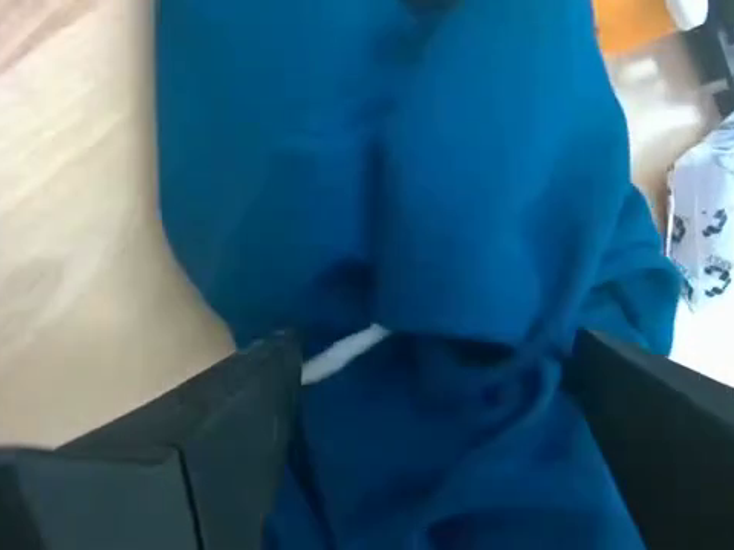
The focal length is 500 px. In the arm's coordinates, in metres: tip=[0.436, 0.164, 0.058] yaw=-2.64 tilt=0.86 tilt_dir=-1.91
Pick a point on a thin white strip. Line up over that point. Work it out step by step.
Thin white strip: pixel (344, 355)
Spot straight below the gripper: (427, 357)
Error right in the picture ≈ -0.008 m
Error up in the picture ≈ 0.000 m
Picture right, in the arm's axes = (cos(yaw), sin(yaw)) = (cos(-2.64), sin(-2.64)) = (-0.877, -0.481)
Picture up, in the arm's axes = (-sin(yaw), cos(yaw)) = (0.481, -0.877)
Move = error right × picture right + error up × picture up = -0.008 × (-0.877, -0.481) + 0.000 × (0.481, -0.877) = (0.007, 0.004) m
Goal = tip + move = (0.436, 0.164) + (0.007, 0.004) = (0.443, 0.168) m
Length of the move = √(0.007² + 0.004²) = 0.008 m
Already lined up (within 0.02 m)? 0.008 < 0.02, so yes
